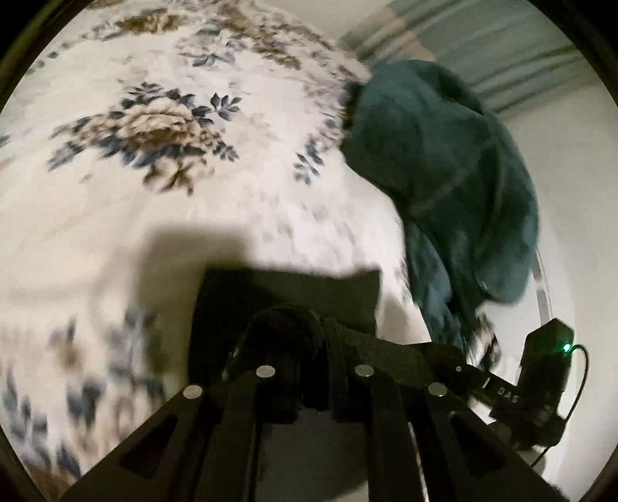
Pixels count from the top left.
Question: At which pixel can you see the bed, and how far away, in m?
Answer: (116,216), 0.161 m

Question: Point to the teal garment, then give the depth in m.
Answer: (444,174), 0.382 m

